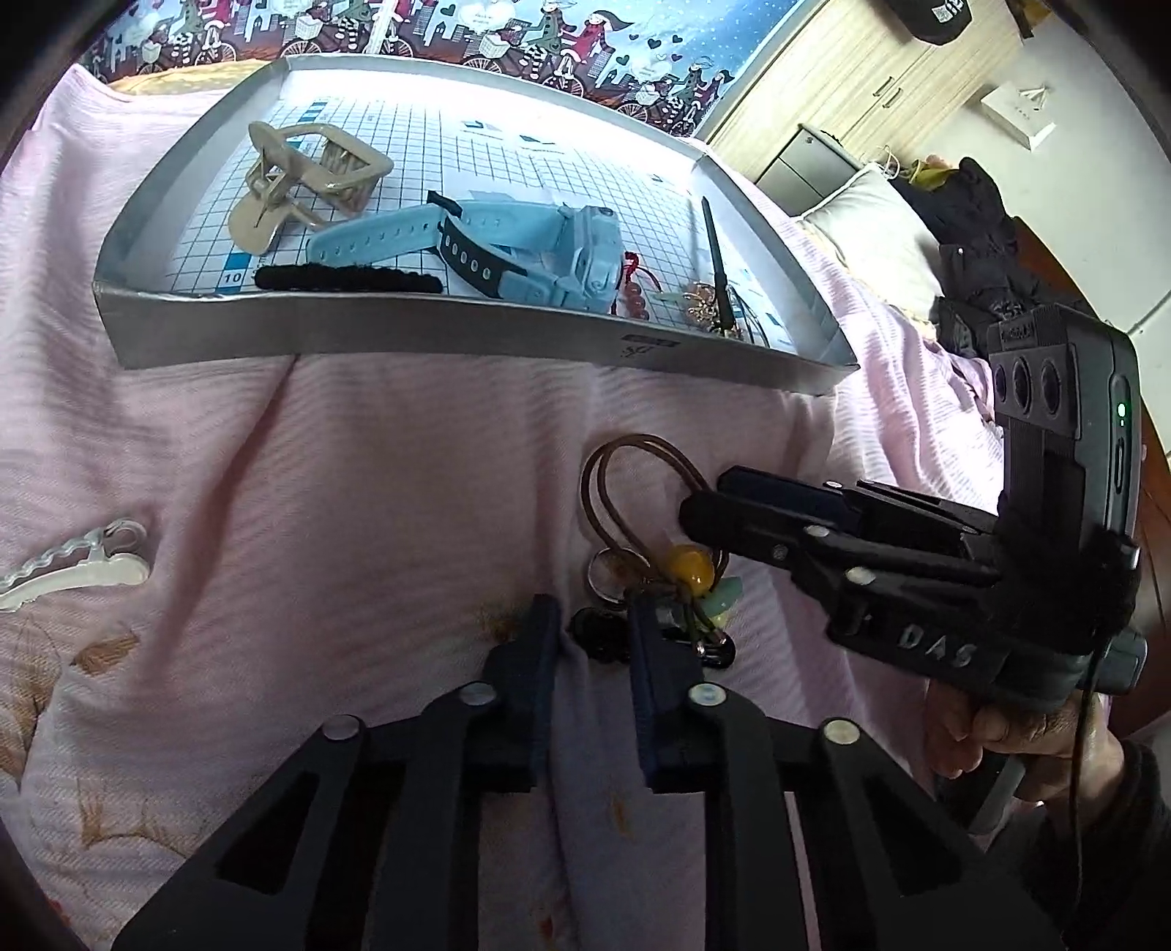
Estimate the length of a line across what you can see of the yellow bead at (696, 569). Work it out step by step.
Real size ≈ 1.6 cm
Endpoints: (672, 548), (712, 584)
Apparent size = √((712 - 672)² + (584 - 548)²) = 54 px
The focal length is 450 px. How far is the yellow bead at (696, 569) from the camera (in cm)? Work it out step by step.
Distance = focal length × real size / apparent size = 450 × 1.6 / 54 = 13.3 cm
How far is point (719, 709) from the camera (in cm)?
7.1
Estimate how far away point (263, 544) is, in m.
0.08
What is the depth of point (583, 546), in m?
0.12
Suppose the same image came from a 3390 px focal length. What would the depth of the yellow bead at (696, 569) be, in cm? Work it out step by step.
Distance = focal length × real size / apparent size = 3390 × 1.6 / 54 = 100.4 cm
